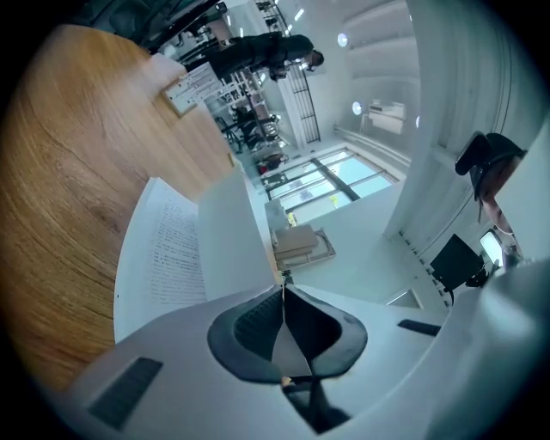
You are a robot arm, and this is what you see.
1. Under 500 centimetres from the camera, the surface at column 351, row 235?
yes
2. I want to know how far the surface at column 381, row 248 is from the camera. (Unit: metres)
2.281 metres
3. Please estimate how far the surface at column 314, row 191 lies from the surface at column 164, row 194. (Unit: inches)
173.8 inches
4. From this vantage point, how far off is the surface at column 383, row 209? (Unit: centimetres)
275.4 centimetres
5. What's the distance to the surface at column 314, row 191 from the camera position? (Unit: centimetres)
426.1 centimetres
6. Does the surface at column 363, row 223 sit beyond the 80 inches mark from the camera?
yes
